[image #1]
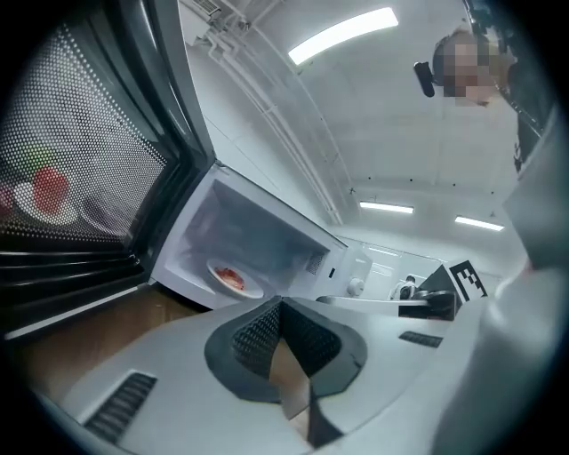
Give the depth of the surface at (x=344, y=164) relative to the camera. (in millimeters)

2418 millimetres

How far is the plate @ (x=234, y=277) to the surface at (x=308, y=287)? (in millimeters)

162 millimetres

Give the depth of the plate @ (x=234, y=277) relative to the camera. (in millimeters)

266 millimetres

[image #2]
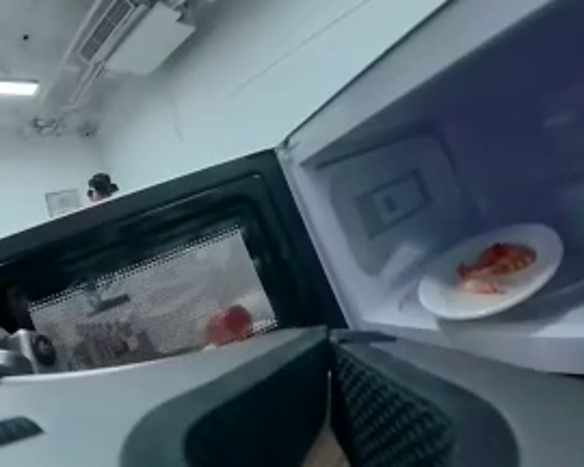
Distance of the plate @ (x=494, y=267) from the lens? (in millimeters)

243 millimetres

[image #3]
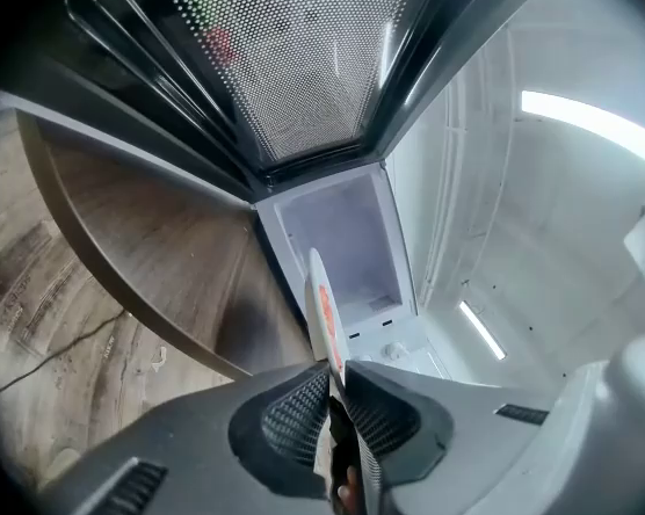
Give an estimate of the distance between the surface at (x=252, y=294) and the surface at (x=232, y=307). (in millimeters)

51 millimetres

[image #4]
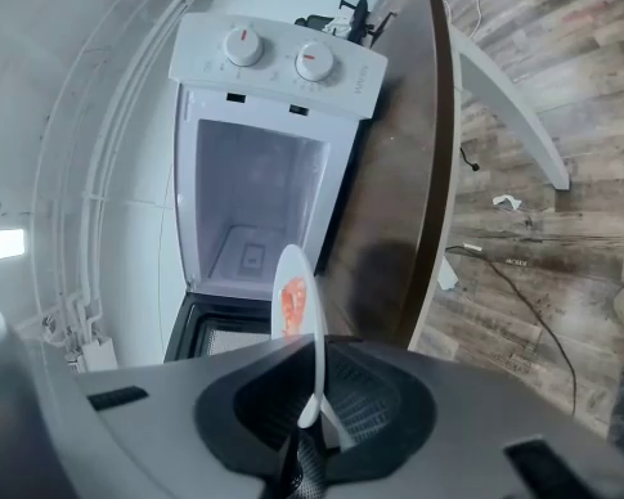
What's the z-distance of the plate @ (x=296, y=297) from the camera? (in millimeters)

139 millimetres

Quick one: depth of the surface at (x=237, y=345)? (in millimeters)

298 millimetres

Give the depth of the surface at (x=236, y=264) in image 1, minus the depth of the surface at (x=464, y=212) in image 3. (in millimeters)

-1890 millimetres

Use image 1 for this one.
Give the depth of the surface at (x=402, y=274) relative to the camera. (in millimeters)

2573 millimetres

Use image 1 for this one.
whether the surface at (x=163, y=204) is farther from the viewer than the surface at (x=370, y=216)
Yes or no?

no

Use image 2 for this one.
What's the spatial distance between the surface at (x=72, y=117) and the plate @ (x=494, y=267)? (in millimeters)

5153 millimetres

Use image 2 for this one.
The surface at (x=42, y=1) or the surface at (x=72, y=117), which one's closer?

the surface at (x=42, y=1)

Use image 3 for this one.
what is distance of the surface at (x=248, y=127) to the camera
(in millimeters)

126 millimetres

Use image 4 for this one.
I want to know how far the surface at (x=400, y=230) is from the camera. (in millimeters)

161 millimetres

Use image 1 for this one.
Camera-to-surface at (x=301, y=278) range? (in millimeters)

318 millimetres

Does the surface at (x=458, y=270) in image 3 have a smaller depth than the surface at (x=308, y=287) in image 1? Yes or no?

no

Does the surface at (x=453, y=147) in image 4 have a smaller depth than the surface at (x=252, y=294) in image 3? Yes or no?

yes

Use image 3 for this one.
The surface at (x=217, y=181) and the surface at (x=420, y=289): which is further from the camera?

the surface at (x=420, y=289)

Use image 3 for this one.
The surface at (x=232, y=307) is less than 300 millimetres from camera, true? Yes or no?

yes

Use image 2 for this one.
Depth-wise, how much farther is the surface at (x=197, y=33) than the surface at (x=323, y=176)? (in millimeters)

2524 millimetres

